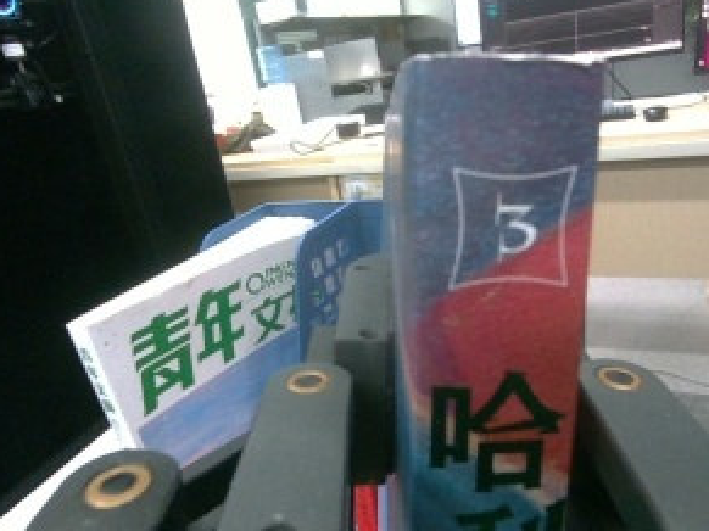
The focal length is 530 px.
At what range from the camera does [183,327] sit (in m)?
0.344

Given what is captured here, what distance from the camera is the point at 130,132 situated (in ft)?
4.845

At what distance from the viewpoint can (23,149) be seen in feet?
4.440

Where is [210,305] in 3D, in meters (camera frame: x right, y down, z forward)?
(-0.094, 0.026, 0.356)

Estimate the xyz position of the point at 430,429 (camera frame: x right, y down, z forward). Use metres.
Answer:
(0.009, 0.019, 0.062)

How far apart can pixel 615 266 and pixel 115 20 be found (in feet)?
4.907

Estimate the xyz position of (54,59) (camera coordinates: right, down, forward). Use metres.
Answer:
(-0.754, -0.520, 1.369)

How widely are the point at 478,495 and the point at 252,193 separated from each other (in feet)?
6.141

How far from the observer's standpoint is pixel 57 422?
4.867 ft

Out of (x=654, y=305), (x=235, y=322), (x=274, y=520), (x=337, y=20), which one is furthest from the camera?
(x=337, y=20)

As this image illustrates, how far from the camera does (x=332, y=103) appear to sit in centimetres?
505.4

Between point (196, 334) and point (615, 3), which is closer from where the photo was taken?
point (196, 334)

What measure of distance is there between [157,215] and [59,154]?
0.286 meters

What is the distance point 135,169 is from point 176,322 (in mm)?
1300

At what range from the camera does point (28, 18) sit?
1.301 m

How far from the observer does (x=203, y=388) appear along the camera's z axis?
359mm

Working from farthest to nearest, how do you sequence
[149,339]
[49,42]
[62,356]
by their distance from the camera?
[62,356] > [49,42] > [149,339]

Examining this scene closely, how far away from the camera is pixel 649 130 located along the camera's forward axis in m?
1.332

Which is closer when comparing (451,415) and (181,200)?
(451,415)

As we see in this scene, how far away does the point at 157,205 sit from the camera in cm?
156.7

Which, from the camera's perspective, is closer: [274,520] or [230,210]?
[274,520]

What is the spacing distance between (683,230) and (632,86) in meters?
0.723

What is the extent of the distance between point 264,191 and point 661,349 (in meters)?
1.429
